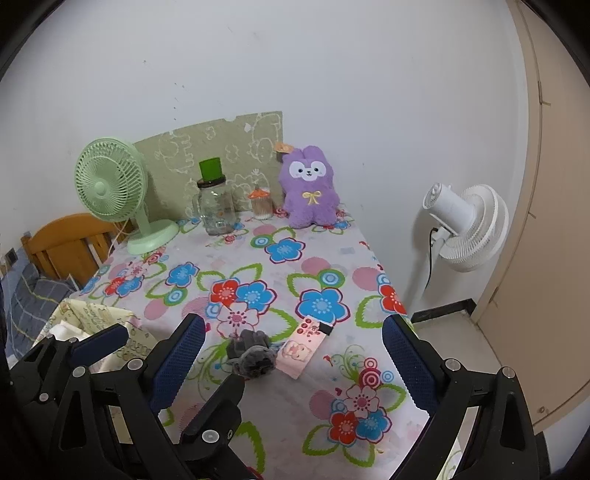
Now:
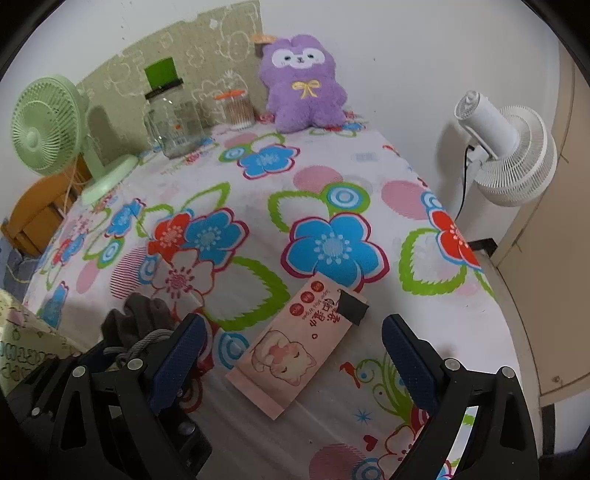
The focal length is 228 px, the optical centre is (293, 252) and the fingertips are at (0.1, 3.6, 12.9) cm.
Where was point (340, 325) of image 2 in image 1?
[320, 336]
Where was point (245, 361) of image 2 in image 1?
[279, 353]
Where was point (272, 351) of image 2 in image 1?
[291, 349]
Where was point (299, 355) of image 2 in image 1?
[303, 349]
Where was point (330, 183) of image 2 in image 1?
[322, 269]
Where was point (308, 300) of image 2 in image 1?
[304, 326]
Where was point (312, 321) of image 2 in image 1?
[308, 335]
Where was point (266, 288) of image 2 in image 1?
[287, 323]
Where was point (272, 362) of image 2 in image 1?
[292, 353]
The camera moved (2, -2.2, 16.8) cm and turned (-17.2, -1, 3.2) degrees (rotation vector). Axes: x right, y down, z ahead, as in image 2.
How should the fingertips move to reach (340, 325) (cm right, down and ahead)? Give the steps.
Same point in image 1: (320, 336)
Lens distortion: too large to triangulate
Estimated depth ≈ 12.7 cm
Right of the camera ≈ 2.8 cm
Down from the camera ≈ 4.3 cm
Offset = (right, down, depth) - fingertips = (2.8, 4.3, 12.7) - (0.1, 3.6, 12.9) = (2.7, 0.7, -0.2) cm
Between the fingers? maybe
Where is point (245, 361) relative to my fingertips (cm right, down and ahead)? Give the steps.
Same point in image 1: (279, 353)
Lens distortion: large, but it has little effect on this depth
Without the rotation = (279, 353) rotated by (17.2, 1, -3.2) degrees = (287, 279)
Parallax in y = 279 - 361 = -82 px
Pixels from centre = 279 - 252 = 27 px
Depth = (focal length · move down - pixels from centre · move ahead) / parallax = (228 · (-2.2) - 27 · 16.8) / (-82) = (-501.6 - 453.6) / (-82) = -955.2 / (-82) = 11.6 cm
Right of the camera ≈ -2.7 cm
Down from the camera ≈ 6.1 cm
Offset = (right, down, depth) - fingertips = (-2.7, 6.1, 11.6) - (0.1, 3.6, 12.9) = (-2.8, 2.5, -1.3) cm
Between the fingers? no
